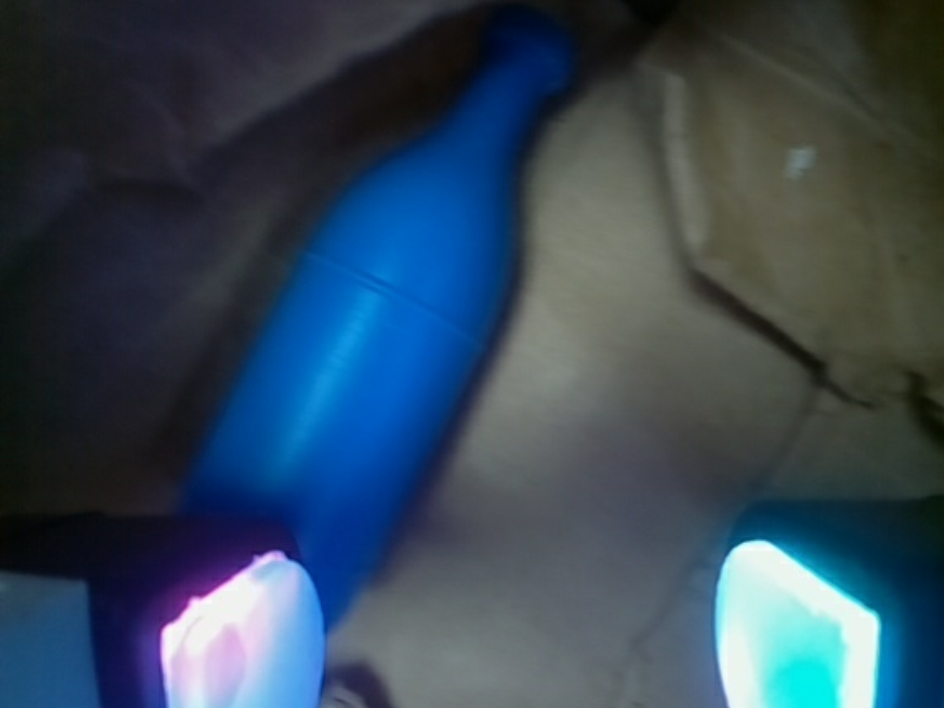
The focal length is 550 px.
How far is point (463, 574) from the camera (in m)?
0.101
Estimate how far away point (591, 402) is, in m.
0.103
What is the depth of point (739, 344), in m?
0.100
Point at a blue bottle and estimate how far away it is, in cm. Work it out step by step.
Position in the image: (374, 336)
Edges: (304, 251), (486, 348)
Size in the image = sqrt((486 - 304)^2 + (348 - 251)^2) = 206 px
Actual size: about 3.3 cm
Distance from the camera = focal length * actual size / size in the image = 550 * 3.3 / 206 = 8.8 cm
